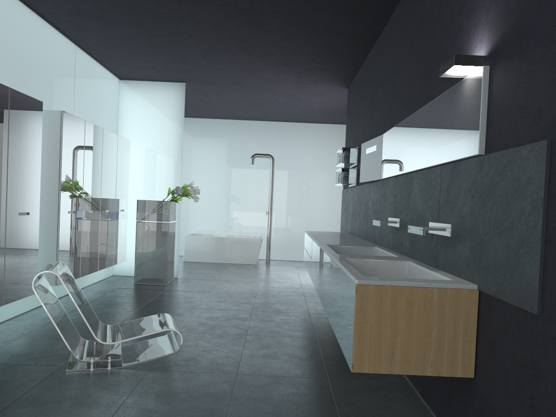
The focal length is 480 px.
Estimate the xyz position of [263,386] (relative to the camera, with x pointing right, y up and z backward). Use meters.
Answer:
(-0.12, -1.39, -3.99)

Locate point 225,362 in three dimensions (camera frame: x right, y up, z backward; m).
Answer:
(-0.50, -1.36, -4.54)

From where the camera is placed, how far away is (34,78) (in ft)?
20.0

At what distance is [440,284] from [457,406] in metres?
0.90

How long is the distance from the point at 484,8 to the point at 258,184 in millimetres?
10288

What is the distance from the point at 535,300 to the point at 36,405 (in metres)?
3.30

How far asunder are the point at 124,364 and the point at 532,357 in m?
3.36

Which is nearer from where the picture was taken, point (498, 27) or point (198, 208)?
point (498, 27)

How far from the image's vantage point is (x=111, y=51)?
7.53 meters

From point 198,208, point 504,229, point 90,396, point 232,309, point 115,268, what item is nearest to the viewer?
point 504,229

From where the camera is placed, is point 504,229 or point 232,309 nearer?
point 504,229

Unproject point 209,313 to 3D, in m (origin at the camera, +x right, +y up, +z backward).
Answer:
(-0.92, -1.28, -6.52)

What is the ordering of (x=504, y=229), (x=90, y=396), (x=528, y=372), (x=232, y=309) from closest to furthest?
(x=528, y=372) < (x=504, y=229) < (x=90, y=396) < (x=232, y=309)

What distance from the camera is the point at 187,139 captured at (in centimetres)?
1308

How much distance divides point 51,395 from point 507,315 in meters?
3.22

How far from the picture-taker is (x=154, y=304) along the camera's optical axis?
22.8ft

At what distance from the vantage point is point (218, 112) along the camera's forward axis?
12.1 m

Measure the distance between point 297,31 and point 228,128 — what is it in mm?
6971

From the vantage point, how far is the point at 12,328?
5.36 m

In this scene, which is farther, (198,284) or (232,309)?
(198,284)

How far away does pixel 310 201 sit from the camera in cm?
1313

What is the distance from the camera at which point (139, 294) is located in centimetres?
762

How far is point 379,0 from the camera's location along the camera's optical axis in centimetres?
526
